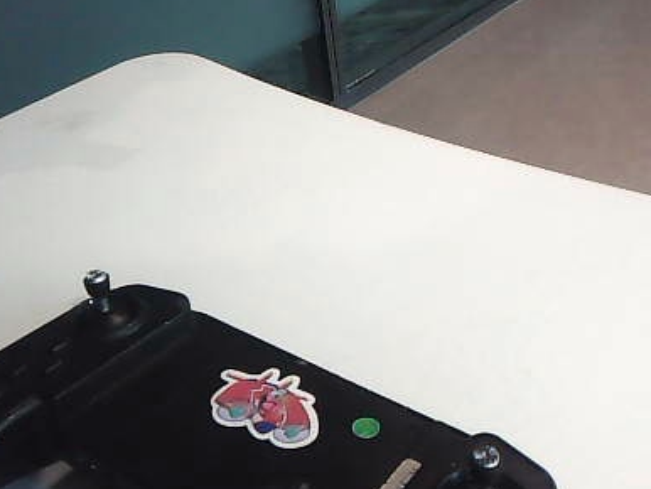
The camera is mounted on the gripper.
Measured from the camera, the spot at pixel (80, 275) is 0.409 m away.
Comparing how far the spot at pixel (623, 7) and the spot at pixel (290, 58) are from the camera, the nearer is the spot at pixel (290, 58).
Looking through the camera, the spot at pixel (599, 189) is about 0.416 m away.
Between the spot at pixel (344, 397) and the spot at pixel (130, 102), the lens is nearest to the spot at pixel (344, 397).
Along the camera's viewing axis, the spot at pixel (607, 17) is 2.470 m out.
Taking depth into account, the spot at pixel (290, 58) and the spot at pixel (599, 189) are 1.619 m apart.
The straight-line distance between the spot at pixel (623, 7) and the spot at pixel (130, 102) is 2.358 m.
